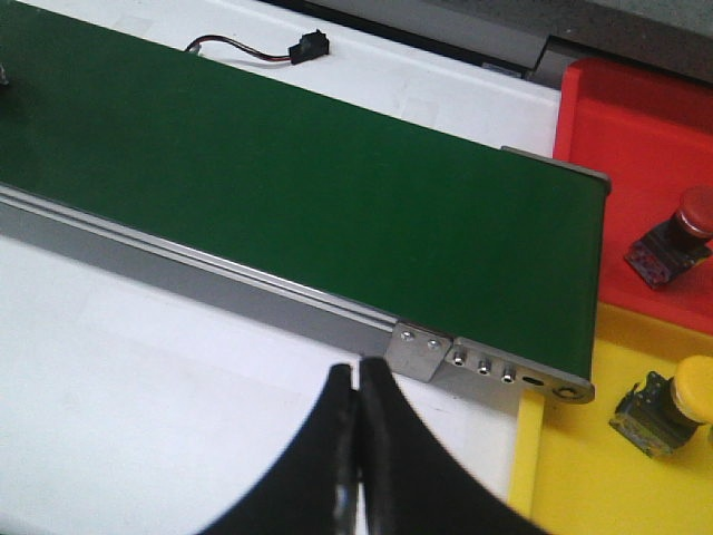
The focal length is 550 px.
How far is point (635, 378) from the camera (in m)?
0.38
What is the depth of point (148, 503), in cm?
31.2
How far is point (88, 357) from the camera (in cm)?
35.2
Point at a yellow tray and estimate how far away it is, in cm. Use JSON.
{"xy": [583, 479], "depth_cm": 33.9}
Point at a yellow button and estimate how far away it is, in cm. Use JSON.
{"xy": [694, 372], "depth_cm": 30.0}
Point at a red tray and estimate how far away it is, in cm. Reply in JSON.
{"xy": [635, 125], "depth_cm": 51.1}
